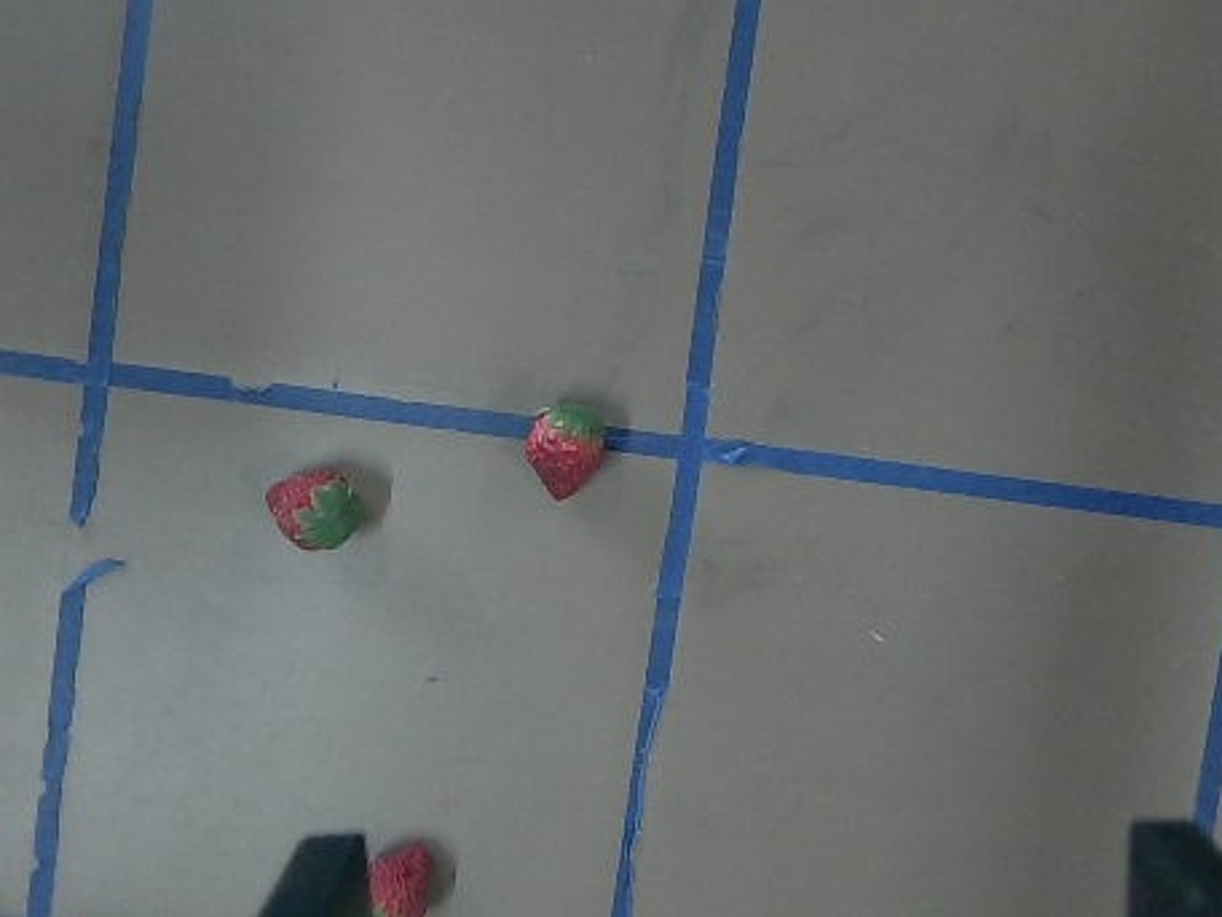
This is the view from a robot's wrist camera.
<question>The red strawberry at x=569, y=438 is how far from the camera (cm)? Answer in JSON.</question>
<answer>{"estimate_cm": 48.4}</answer>
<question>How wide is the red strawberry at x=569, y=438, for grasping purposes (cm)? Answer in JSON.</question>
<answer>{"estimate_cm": 3.3}</answer>
